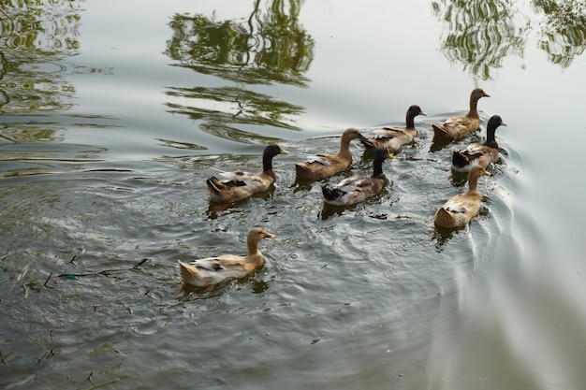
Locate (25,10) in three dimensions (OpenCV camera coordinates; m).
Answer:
(-6.22, -4.29, 16.83)

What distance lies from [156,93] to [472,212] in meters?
6.66

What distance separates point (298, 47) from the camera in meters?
16.4

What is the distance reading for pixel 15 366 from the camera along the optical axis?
6.95 m

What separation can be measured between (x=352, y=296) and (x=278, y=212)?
2.58m

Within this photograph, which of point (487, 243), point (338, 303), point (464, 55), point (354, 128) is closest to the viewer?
point (338, 303)

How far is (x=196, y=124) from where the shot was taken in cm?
1315

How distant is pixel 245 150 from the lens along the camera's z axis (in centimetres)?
1270

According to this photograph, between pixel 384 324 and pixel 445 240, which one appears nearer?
pixel 384 324

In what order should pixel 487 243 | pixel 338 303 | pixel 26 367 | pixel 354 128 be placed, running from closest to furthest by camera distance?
pixel 26 367, pixel 338 303, pixel 487 243, pixel 354 128

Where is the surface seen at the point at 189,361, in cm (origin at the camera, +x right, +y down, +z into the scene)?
(-104, 167, 726)

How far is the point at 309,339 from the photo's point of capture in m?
7.75

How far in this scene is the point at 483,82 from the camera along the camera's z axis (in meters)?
15.6

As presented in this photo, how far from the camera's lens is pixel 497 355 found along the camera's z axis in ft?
25.5

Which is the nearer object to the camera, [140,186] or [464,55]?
[140,186]

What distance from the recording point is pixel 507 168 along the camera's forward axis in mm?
12656

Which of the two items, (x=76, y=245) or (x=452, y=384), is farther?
(x=76, y=245)

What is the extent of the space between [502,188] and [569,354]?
4.41 m

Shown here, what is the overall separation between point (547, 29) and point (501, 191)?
8055 millimetres

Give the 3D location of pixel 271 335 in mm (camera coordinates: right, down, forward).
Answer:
(-227, 1512, 7781)

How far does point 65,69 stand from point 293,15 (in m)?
6.08

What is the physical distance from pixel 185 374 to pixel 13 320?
6.59 feet

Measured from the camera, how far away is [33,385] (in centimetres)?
671
